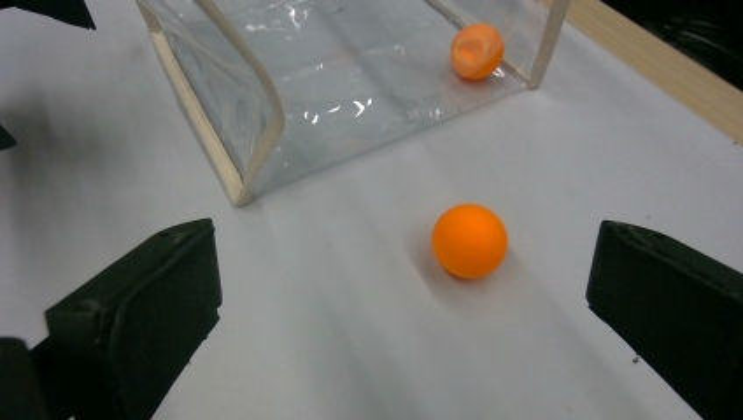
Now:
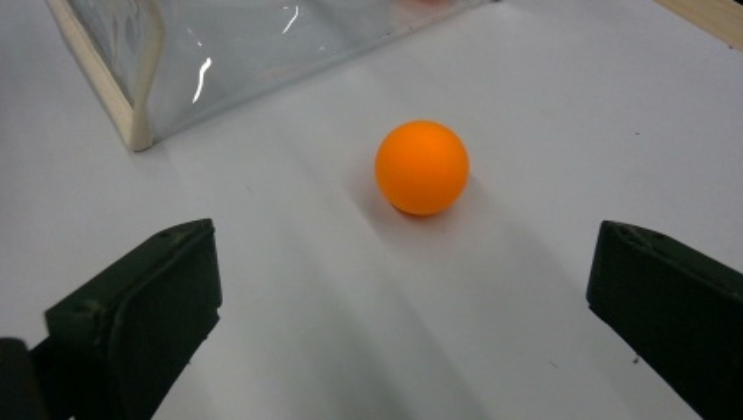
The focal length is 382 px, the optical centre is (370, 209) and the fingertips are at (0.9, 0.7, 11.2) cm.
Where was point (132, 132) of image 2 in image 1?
[237, 191]
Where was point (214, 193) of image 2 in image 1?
[299, 247]
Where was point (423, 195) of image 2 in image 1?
[469, 261]
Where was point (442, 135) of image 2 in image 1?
[486, 216]
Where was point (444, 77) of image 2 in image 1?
[485, 156]
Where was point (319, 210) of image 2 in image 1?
[384, 269]
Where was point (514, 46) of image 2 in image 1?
[546, 131]
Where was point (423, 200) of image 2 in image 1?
[469, 266]
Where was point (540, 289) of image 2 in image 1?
[561, 346]
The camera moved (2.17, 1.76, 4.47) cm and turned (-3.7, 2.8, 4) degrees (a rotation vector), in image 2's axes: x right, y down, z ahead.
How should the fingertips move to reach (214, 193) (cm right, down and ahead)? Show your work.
Match in image 1: (299, 247)
Lens distortion: small
With the camera's turn undone = (299, 247) rotated by (3.7, -2.8, -4) degrees = (282, 228)
Parallax in x = 282 - 214 = 68 px
Pixels from centre = 282 - 370 = -88 px
Depth = (focal length · move right - pixels from centre · move ahead) / parallax = (382 · 2.17 - (-88) · 4.47) / 68 = (828.94 - (-393.36)) / 68 = 1222.3 / 68 = 18.0 cm
Right of the camera = (x - centre x) · depth / focal length = (214 - 370) · 18.0 / 382 = -7.4 cm
Down from the camera = (y - centre y) · depth / focal length = (193 - 209) · 18.0 / 382 = -0.8 cm
From the fingertips = (right, down, depth) - fingertips = (-7.4, -0.8, 18.0) - (0.9, 0.7, 11.2) = (-8.3, -1.5, 6.8) cm
Is that point where the fingertips would close? no
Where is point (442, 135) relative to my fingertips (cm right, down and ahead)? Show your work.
Match in image 1: (486, 216)
Lens distortion: small
With the camera's turn undone = (486, 216) rotated by (3.7, -2.8, -4) degrees = (465, 184)
Parallax in y = 184 - 135 = 49 px
Pixels from centre = 184 - 209 = -25 px
Depth = (focal length · move down - pixels from centre · move ahead) / parallax = (382 · 1.76 - (-25) · 4.47) / 49 = (672.32 - (-111.75)) / 49 = 784.07 / 49 = 16.0 cm
Right of the camera = (x - centre x) · depth / focal length = (442 - 370) · 16.0 / 382 = 3.0 cm
Down from the camera = (y - centre y) · depth / focal length = (135 - 209) · 16.0 / 382 = -3.1 cm
From the fingertips = (right, down, depth) - fingertips = (3.0, -3.1, 16.0) - (0.9, 0.7, 11.2) = (2.1, -3.8, 4.8) cm
Is that point where the fingertips would close? no
